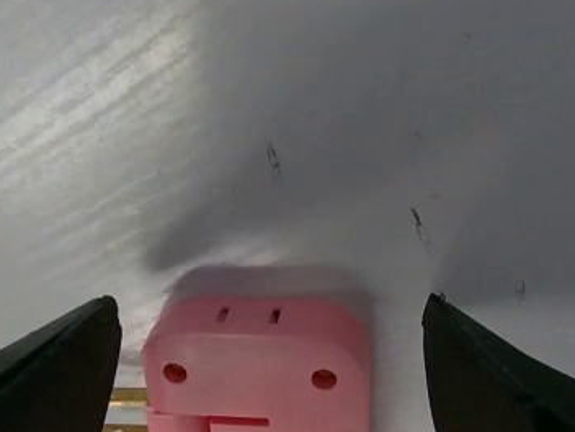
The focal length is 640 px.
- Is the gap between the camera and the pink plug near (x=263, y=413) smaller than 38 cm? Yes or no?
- Yes.
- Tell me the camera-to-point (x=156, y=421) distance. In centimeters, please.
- 16.1 cm.
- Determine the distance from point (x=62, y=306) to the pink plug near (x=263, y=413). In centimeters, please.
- 6.0 cm.
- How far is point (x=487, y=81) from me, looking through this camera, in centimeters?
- 13.4 cm.
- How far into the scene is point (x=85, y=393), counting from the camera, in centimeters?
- 12.7 cm.
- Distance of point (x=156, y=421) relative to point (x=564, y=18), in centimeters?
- 13.1 cm.
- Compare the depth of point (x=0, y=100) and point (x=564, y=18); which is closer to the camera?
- Point (x=564, y=18).
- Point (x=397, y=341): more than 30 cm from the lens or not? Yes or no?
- No.
